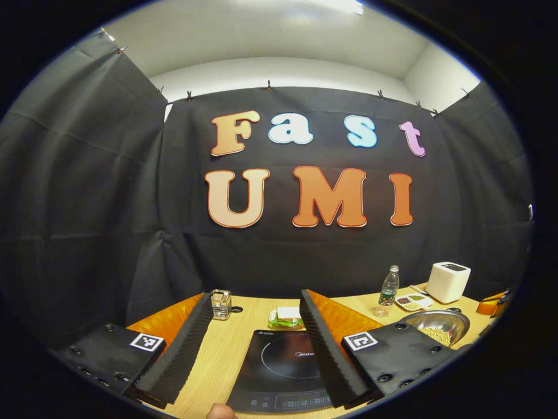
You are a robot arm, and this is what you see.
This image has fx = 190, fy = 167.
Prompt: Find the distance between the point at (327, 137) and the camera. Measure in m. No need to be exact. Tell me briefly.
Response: The point at (327, 137) is at a depth of 0.90 metres.

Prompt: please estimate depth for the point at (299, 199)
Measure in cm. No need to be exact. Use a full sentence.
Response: The estimated depth of the point at (299, 199) from the camera is 87 centimetres.

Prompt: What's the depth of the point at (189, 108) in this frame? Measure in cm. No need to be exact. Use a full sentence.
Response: The camera sees the point at (189, 108) at a depth of 96 centimetres.

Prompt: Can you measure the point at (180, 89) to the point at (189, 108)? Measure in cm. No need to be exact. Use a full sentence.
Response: The 3D distance between the point at (180, 89) and the point at (189, 108) comes to 31 centimetres.

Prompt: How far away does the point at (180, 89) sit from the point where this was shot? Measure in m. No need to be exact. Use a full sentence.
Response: The camera sees the point at (180, 89) at a depth of 0.98 metres.

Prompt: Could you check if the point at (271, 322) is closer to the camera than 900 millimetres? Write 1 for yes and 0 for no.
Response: 1

